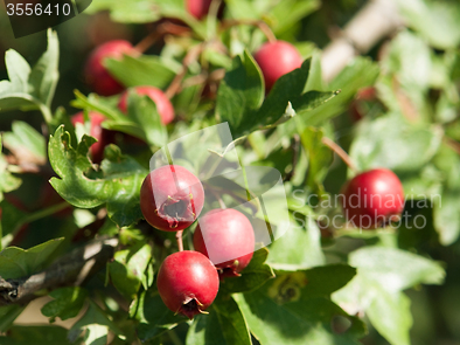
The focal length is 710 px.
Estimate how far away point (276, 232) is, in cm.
12.9
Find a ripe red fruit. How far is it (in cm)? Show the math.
Position in the image: (187, 283)
Edges: (181, 252), (192, 318)
Size in the image = sqrt((192 - 181)^2 + (318 - 252)^2) = 67 px
Actual size: about 1.0 cm
Distance from the camera = focal length * actual size / size in the image = 710 * 1.0 / 67 = 10.6 cm
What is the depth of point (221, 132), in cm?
12.9
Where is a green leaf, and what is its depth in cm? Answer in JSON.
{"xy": [300, 323], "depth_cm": 13.0}
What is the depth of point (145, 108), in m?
0.131
